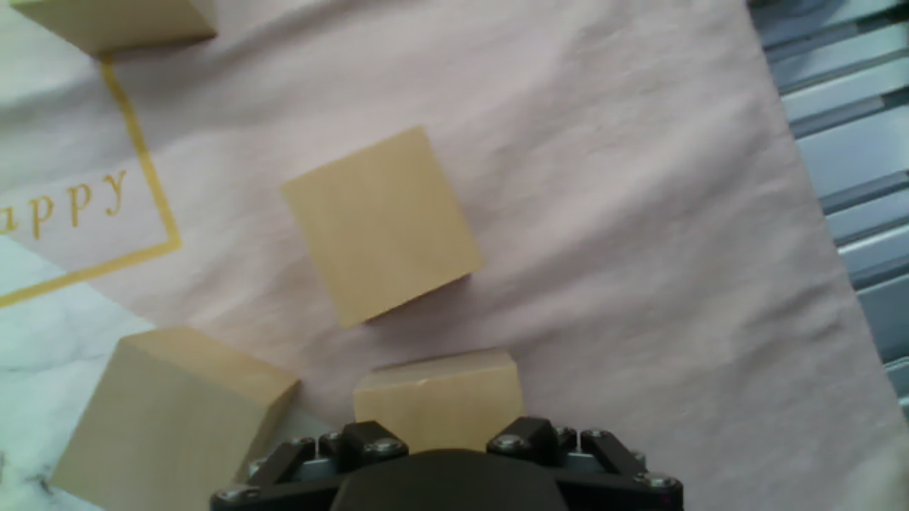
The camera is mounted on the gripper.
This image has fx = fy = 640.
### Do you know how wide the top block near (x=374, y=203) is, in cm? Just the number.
5.8

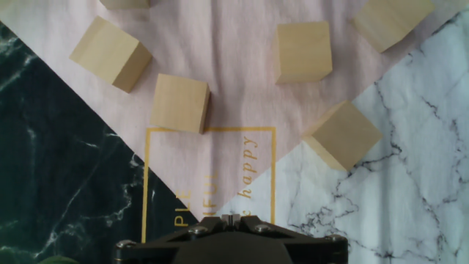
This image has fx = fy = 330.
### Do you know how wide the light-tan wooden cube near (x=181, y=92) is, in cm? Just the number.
6.1

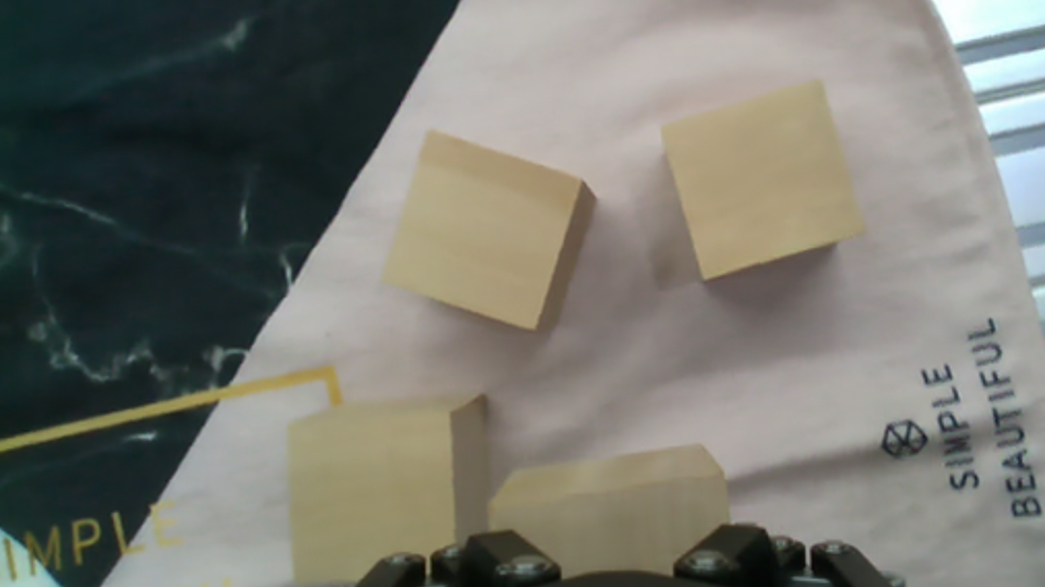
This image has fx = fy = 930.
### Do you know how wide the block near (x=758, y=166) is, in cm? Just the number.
5.9

